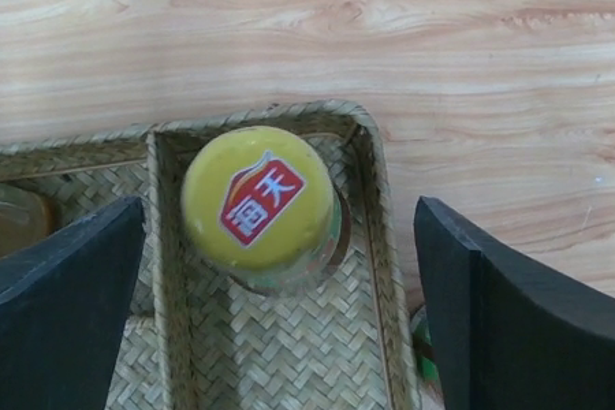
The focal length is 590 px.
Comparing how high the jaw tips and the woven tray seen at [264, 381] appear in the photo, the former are higher.
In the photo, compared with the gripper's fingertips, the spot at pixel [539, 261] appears lower.
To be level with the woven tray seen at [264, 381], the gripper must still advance 15 mm.
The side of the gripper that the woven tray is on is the left.
